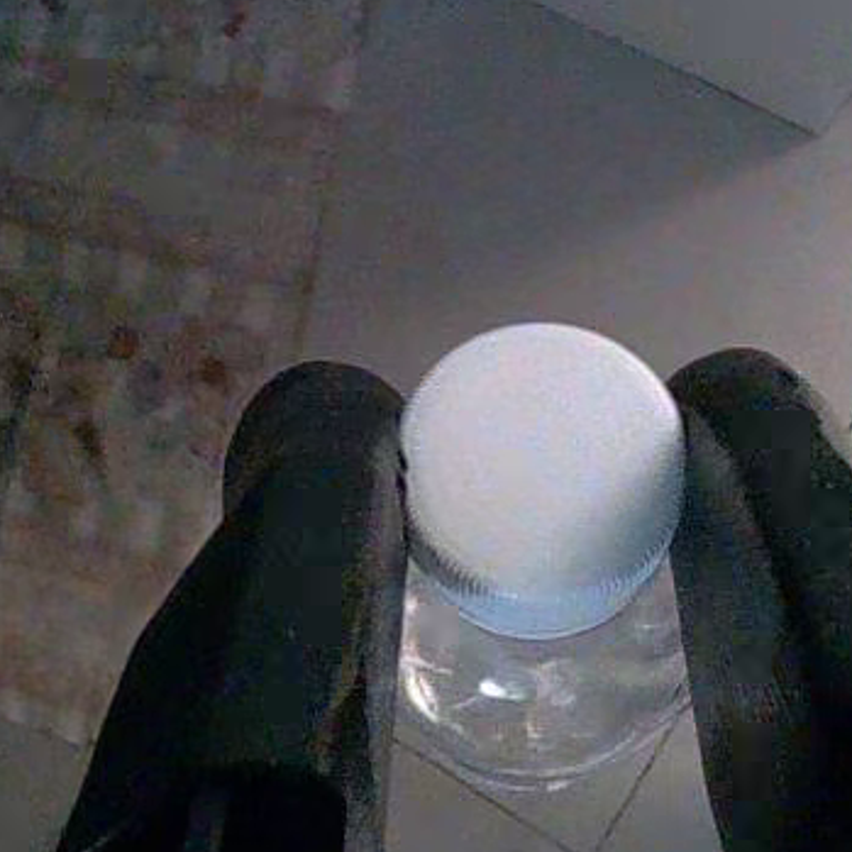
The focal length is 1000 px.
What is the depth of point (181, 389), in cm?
69.6
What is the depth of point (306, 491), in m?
0.076
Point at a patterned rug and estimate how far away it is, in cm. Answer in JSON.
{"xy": [59, 225], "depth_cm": 71.4}
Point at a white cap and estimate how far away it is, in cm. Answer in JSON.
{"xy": [543, 433], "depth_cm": 9.0}
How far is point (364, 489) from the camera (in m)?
0.078
